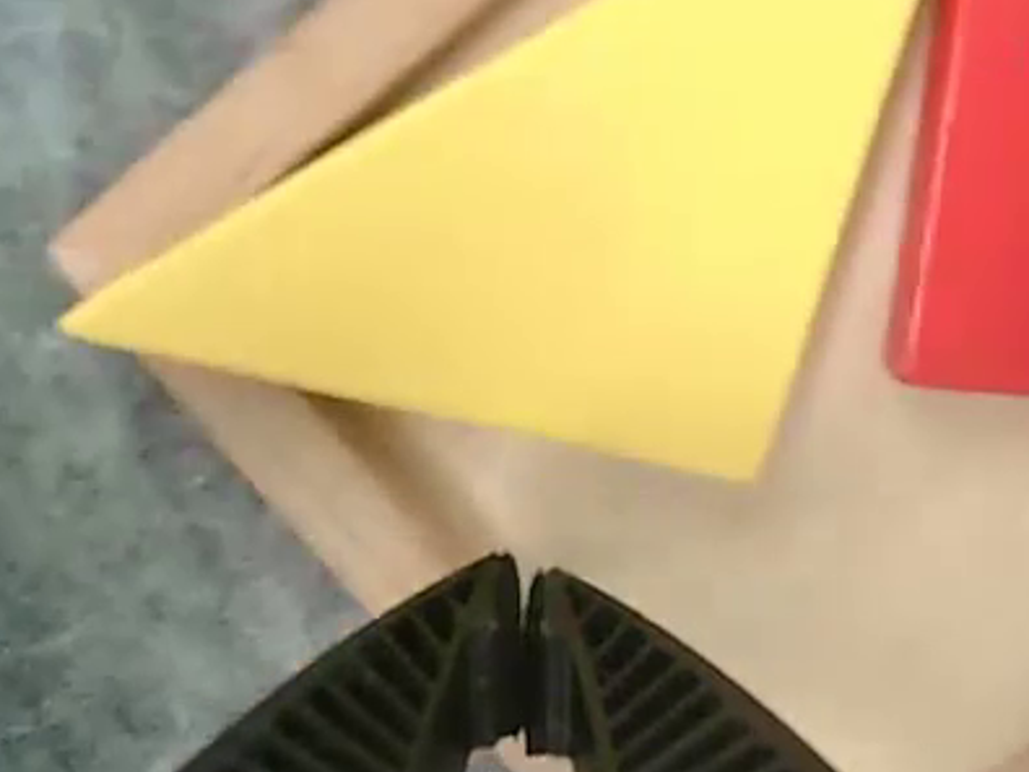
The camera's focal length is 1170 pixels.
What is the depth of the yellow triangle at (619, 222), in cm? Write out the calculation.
Actual size ~ 5.1 cm
Opposite edges: (515, 48), (762, 463)
Size in pixels = sqrt((762 - 515)**2 + (463 - 48)**2) = 483 px
Distance = focal length * actual size / size in pixels = 1170 * 5.1 / 483 = 12.4 cm
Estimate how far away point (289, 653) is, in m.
0.141
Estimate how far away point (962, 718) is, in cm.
14.1
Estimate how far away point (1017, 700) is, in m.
0.140
